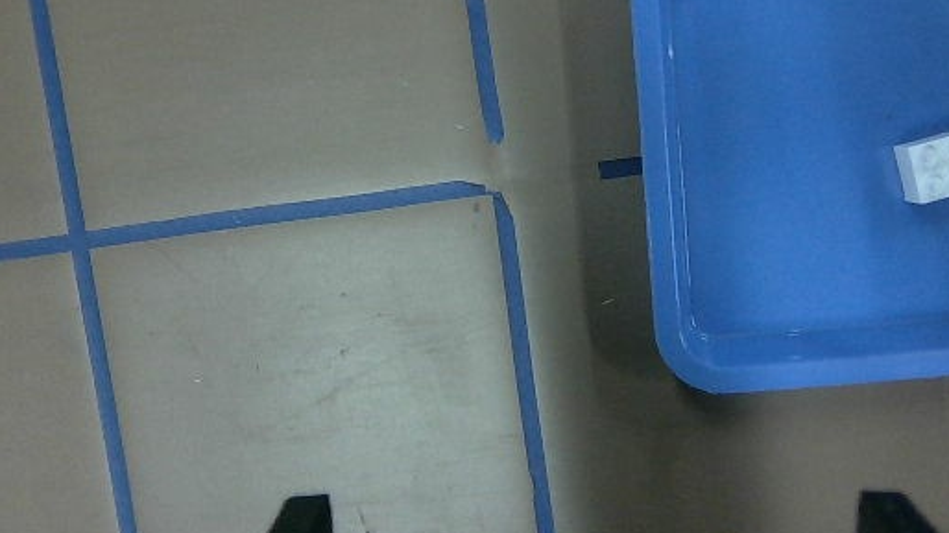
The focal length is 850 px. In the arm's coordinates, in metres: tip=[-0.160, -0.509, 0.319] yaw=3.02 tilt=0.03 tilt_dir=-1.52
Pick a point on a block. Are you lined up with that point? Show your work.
Block: pixel (936, 165)
Where the gripper would land: (558, 253)
Offset right in the picture ≈ 0.202 m
Offset up in the picture ≈ 0.050 m
Picture right, in the arm's axes = (cos(yaw), sin(yaw)) = (cos(3.02), sin(3.02)) = (-0.993, 0.121)
Picture up, in the arm's axes = (-sin(yaw), cos(yaw)) = (-0.121, -0.993)
Move = offset right × picture right + offset up × picture up = 0.202 × (-0.993, 0.121) + 0.050 × (-0.121, -0.993) = (-0.207, -0.025) m
New position = tip + move = (-0.160, -0.509) + (-0.207, -0.025) = (-0.367, -0.534) m
Length of the move = √((-0.207)² + (-0.025)²) = 0.209 m
Lined up (within 0.02 m)? 0.209 ≥ 0.02, so no
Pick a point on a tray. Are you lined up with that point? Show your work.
Tray: pixel (826, 21)
Where the gripper would land: (558, 253)
Offset right in the picture ≈ 0.148 m
Offset up in the picture ≈ 0.129 m
Picture right, in the arm's axes = (cos(yaw), sin(yaw)) = (cos(3.02), sin(3.02)) = (-0.993, 0.121)
Picture up, in the arm's axes = (-sin(yaw), cos(yaw)) = (-0.121, -0.993)
Move = offset right × picture right + offset up × picture up = 0.148 × (-0.993, 0.121) + 0.129 × (-0.121, -0.993) = (-0.163, -0.110) m
New position = tip + move = (-0.160, -0.509) + (-0.163, -0.110) = (-0.323, -0.619) m
Length of the move = √((-0.163)² + (-0.110)²) = 0.197 m
Lined up (within 0.02 m)? 0.197 ≥ 0.02, so no
